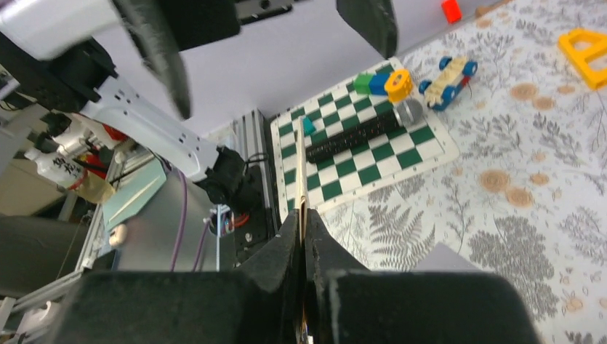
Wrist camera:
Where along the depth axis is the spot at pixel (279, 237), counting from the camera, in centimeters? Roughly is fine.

10 cm

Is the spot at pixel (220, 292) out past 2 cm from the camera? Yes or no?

yes

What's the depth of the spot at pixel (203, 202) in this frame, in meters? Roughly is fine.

0.73 m

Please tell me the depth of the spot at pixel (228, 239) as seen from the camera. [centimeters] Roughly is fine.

63 cm

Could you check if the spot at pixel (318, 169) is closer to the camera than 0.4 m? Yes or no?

no

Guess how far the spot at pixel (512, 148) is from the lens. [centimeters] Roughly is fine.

47 cm

